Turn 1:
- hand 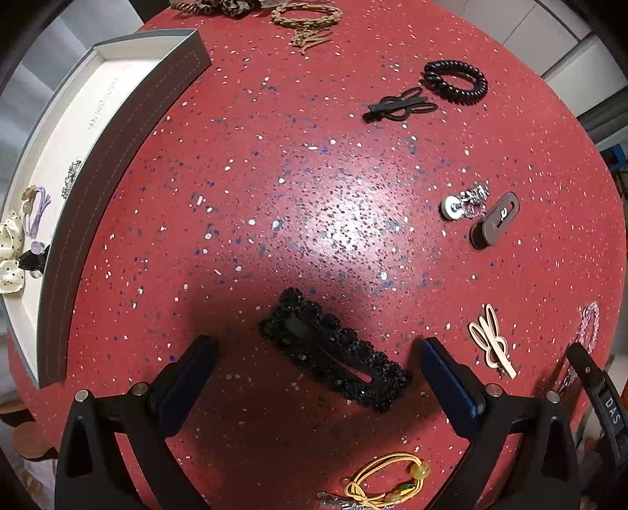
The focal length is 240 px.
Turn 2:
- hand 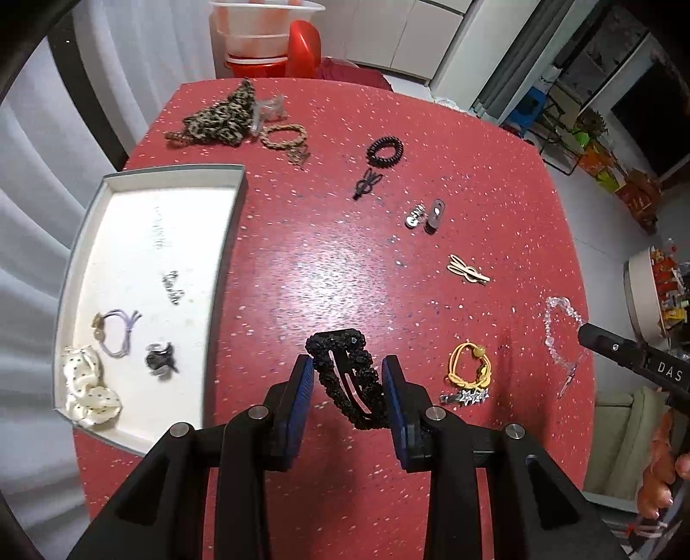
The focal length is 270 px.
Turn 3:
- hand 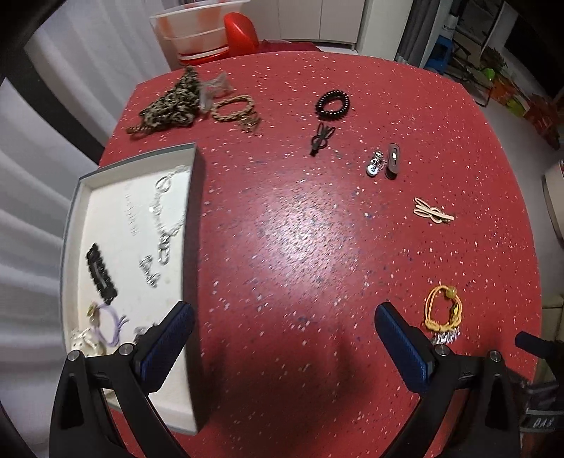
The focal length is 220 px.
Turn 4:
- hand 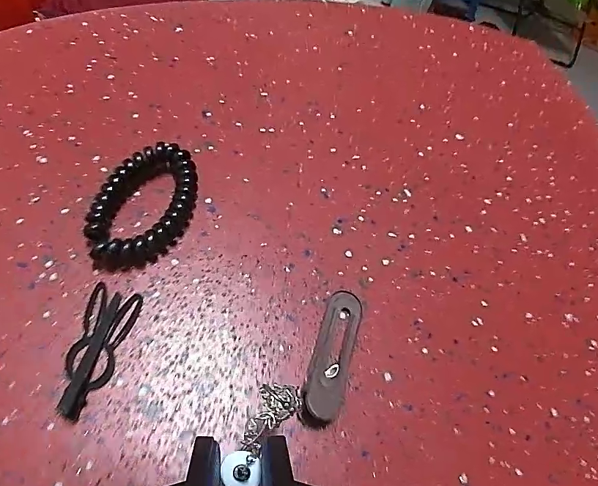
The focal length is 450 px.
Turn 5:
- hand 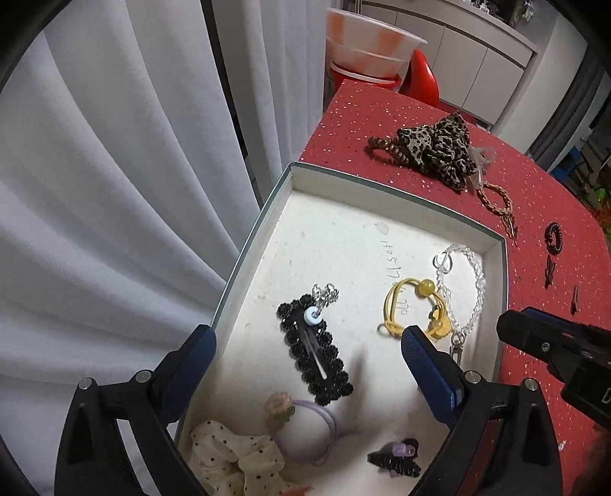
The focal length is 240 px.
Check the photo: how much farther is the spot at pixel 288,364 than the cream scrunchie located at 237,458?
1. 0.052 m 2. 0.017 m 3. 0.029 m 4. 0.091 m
1.
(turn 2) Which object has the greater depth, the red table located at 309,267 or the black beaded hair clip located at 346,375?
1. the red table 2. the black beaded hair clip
1.
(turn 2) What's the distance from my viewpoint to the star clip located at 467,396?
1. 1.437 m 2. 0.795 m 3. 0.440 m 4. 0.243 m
4.
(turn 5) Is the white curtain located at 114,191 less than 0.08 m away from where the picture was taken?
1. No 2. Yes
1.
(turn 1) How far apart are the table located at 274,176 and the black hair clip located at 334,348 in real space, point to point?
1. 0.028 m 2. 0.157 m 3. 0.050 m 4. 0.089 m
4.
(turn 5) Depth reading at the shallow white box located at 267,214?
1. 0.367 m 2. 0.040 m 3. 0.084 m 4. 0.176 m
4.
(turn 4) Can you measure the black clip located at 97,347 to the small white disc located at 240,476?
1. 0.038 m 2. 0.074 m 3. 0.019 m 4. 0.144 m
2.
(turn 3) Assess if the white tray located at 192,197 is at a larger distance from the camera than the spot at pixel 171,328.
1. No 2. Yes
2.
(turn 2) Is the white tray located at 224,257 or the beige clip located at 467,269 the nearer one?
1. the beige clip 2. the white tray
2.
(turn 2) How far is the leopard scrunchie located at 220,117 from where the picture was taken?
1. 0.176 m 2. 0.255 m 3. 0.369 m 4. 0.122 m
2.
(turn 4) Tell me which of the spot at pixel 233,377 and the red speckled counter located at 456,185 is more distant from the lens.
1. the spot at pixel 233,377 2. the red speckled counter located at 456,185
2.
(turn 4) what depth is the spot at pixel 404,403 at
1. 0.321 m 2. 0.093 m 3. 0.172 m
3.
